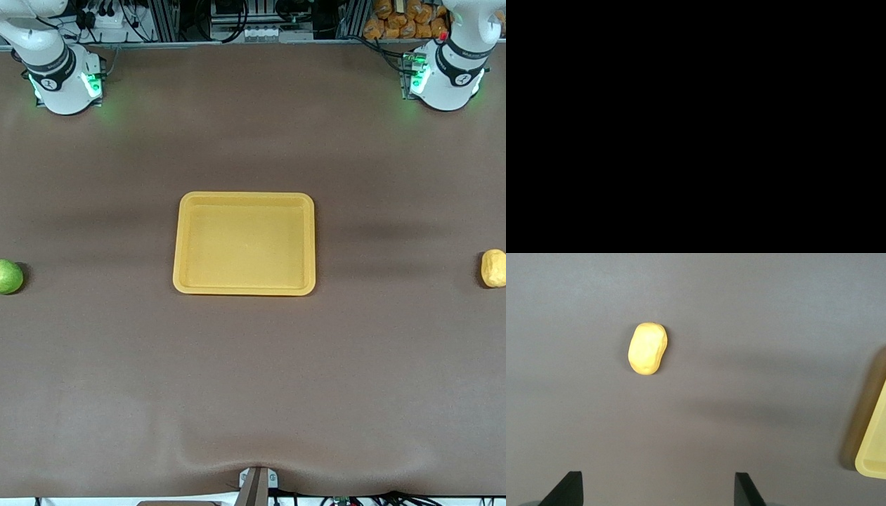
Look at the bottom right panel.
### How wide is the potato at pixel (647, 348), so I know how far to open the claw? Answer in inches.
2.4

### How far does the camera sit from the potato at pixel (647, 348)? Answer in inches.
17.3

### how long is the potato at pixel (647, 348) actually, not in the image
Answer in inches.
3.7

